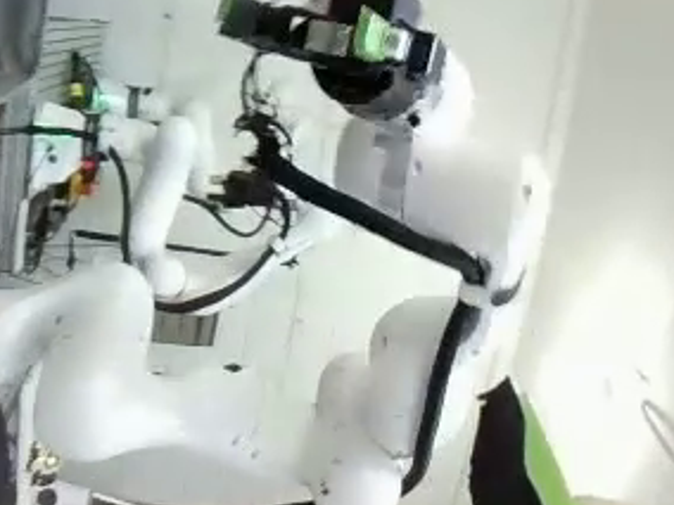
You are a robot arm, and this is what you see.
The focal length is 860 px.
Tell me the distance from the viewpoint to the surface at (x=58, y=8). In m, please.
3.30 metres

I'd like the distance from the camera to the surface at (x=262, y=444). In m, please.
0.88 metres

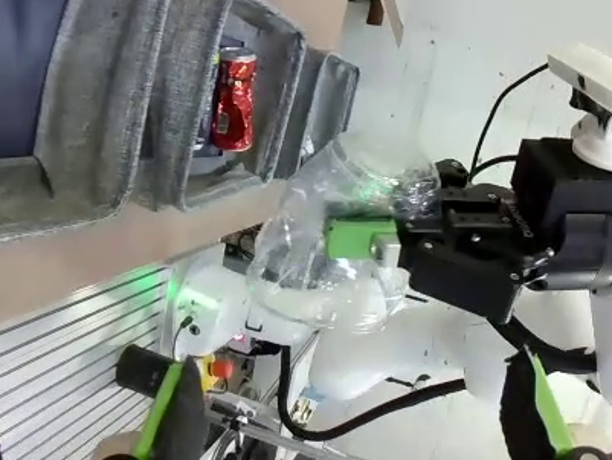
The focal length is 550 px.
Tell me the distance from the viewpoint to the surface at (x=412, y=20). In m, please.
3.42 metres

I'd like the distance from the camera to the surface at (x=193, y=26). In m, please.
0.47 metres

